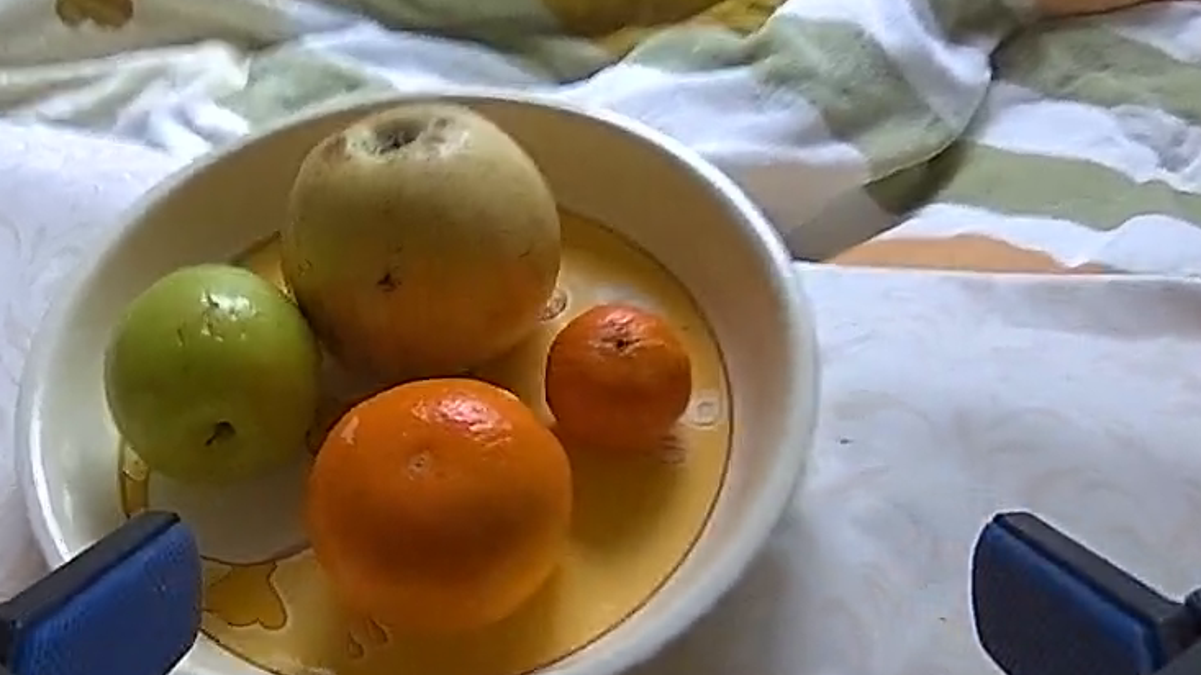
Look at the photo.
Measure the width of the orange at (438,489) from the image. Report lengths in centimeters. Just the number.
5.5
